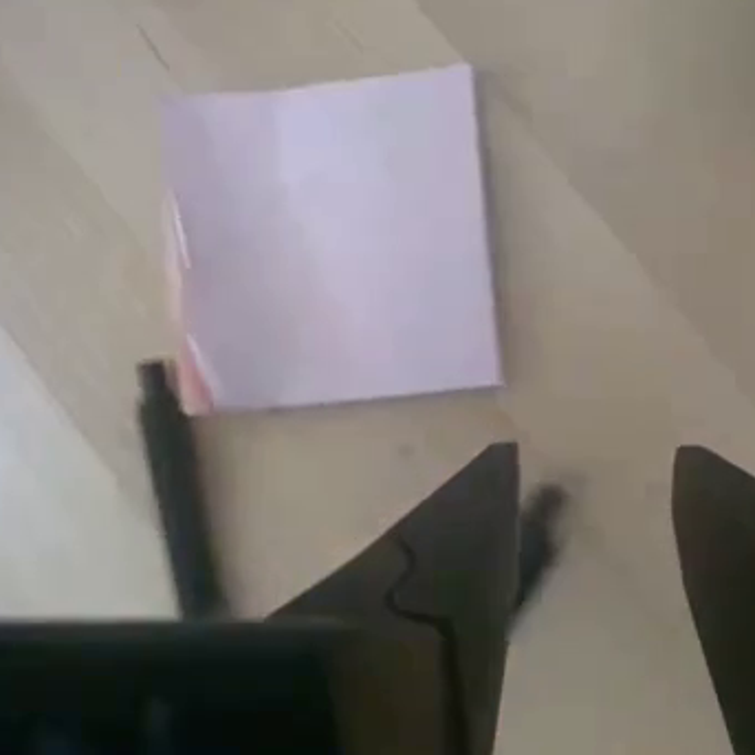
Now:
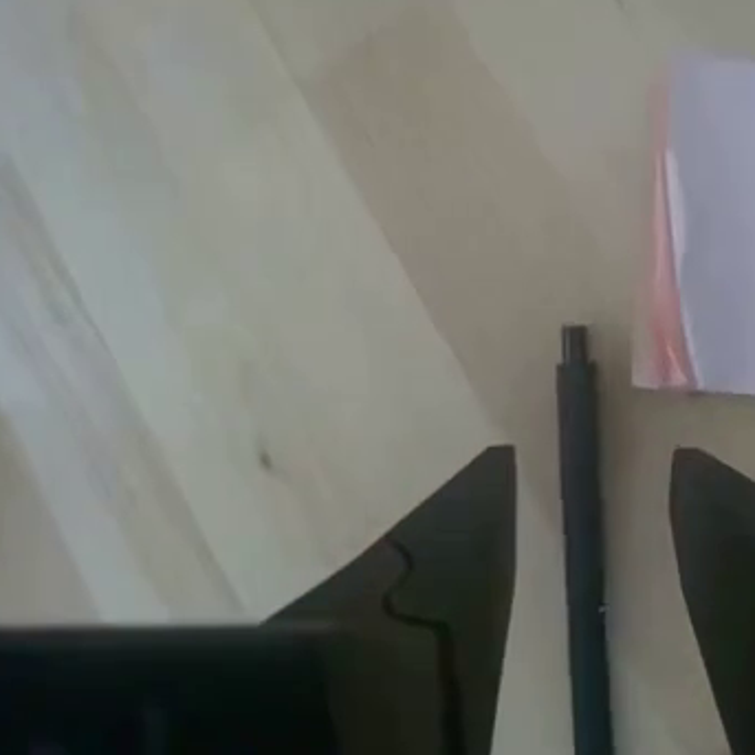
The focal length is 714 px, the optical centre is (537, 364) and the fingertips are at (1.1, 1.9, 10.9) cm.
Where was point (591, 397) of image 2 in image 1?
[178, 429]
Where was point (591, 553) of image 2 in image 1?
[201, 581]
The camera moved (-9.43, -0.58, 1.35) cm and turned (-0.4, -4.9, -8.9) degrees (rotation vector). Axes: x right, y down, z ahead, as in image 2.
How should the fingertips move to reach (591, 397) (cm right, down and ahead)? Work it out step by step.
In image 1: (178, 429)
Lens distortion: small
Corrected for the turn = (178, 429) rotated by (0.4, 4.9, 8.9) degrees = (246, 372)
Parallax in x = 246 - 591 = -345 px
Pixels from centre = 246 - 537 = -291 px
Depth = (focal length · move right - pixels from centre · move ahead) / parallax = (714 · (-9.43) - (-291) · 1.35) / (-345) = (-6733.02 - (-392.85)) / (-345) = -6340.17 / (-345) = 18.4 cm
Right of the camera = (x - centre x) · depth / focal length = (591 - 537) · 18.4 / 714 = 1.4 cm
Down from the camera = (y - centre y) · depth / focal length = (397 - 364) · 18.4 / 714 = 0.9 cm
Offset = (right, down, depth) - fingertips = (1.4, 0.9, 18.4) - (1.1, 1.9, 10.9) = (0.3, -1.0, 7.5) cm
Between the fingers? no
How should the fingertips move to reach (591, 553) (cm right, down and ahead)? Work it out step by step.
In image 1: (201, 581)
Lens distortion: small
Corrected for the turn = (201, 581) rotated by (0.4, 4.9, 8.9) degrees = (246, 520)
Parallax in x = 246 - 591 = -345 px
Pixels from centre = 246 - 537 = -291 px
Depth = (focal length · move right - pixels from centre · move ahead) / parallax = (714 · (-9.43) - (-291) · 1.35) / (-345) = (-6733.02 - (-392.85)) / (-345) = -6340.17 / (-345) = 18.4 cm
Right of the camera = (x - centre x) · depth / focal length = (591 - 537) · 18.4 / 714 = 1.4 cm
Down from the camera = (y - centre y) · depth / focal length = (553 - 364) · 18.4 / 714 = 4.9 cm
Offset = (right, down, depth) - fingertips = (1.4, 4.9, 18.4) - (1.1, 1.9, 10.9) = (0.3, 3.0, 7.5) cm
Between the fingers? no
